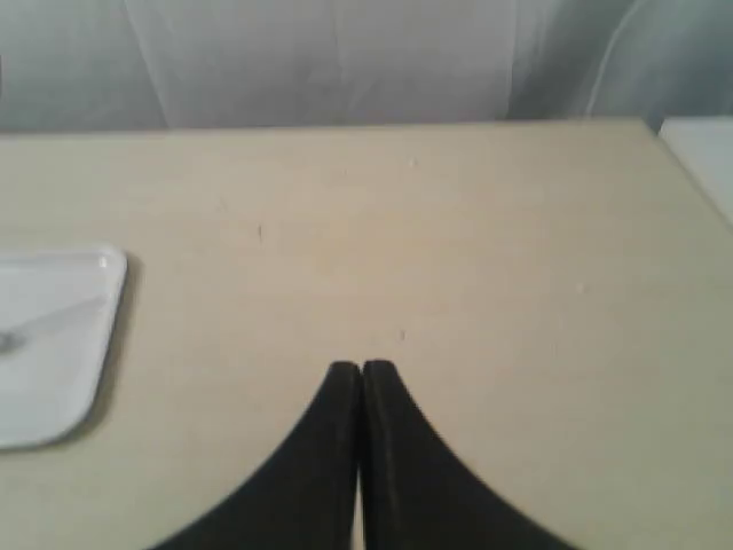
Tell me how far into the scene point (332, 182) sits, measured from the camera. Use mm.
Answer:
about 596 mm
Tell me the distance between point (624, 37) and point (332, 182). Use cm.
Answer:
about 41.1 cm
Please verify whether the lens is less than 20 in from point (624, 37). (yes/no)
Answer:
no
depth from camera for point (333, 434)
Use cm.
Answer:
about 8.6 cm
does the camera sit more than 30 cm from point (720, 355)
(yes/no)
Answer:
yes
